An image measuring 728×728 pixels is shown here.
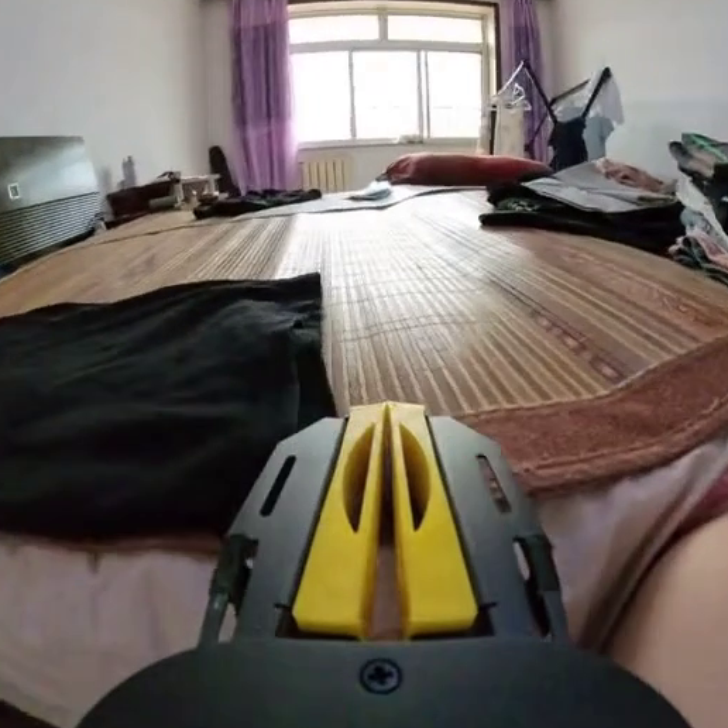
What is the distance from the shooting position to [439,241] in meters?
0.69

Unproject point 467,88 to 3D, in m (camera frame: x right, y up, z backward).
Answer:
(1.334, 3.647, -4.420)

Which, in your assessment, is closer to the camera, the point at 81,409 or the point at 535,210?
the point at 81,409

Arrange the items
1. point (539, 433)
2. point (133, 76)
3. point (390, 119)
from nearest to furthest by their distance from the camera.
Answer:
point (539, 433) < point (133, 76) < point (390, 119)

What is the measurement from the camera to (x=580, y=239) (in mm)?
566

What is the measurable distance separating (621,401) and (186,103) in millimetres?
4956

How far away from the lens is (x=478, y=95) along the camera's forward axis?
4460mm

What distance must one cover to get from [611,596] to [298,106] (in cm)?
546.4

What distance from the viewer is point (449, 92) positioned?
4437 millimetres

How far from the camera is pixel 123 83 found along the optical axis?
2.41m

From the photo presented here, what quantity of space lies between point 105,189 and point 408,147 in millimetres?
3596

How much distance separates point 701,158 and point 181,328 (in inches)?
28.40

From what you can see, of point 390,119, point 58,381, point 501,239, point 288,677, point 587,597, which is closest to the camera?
point 288,677

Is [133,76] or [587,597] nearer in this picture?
[587,597]

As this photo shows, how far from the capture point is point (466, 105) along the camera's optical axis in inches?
177.34

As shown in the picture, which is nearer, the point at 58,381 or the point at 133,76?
the point at 58,381

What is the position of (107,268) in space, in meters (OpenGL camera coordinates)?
(-0.610, 0.223, -0.823)

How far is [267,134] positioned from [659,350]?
200.95 inches

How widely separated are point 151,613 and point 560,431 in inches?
9.40

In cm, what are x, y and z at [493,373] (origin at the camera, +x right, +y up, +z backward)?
(9.2, -0.6, -27.5)

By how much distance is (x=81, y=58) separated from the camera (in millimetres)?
1828

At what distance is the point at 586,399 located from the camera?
231 mm

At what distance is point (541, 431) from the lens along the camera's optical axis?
208mm
